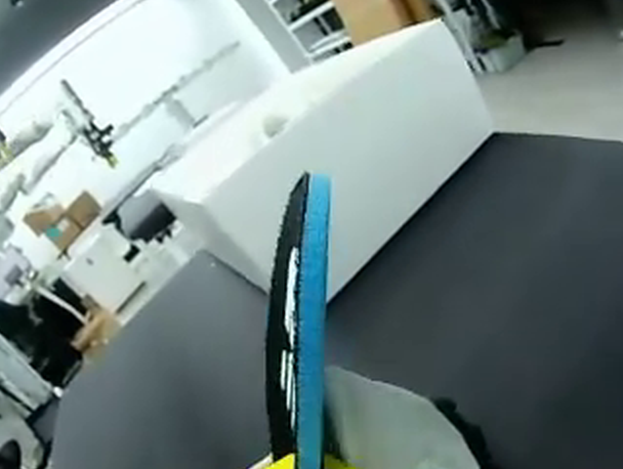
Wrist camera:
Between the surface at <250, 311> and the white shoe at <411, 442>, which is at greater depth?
The more distant is the surface at <250, 311>.
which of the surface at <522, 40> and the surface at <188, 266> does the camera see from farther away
That's the surface at <522, 40>.
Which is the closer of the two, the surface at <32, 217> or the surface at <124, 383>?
The surface at <124, 383> is the nearer one.
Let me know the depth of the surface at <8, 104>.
It's roughly 3.62 m from the lens.
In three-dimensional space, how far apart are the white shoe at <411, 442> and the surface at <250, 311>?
About 0.32 m.
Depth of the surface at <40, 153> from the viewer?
Estimated at 1.95 m.
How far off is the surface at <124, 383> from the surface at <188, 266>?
That's roughly 0.23 m.
